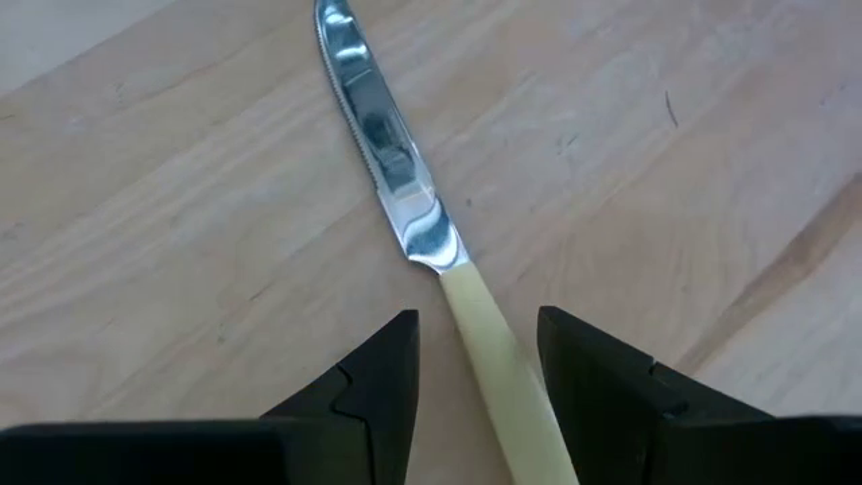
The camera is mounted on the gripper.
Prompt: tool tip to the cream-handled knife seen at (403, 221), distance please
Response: 3.8 centimetres.

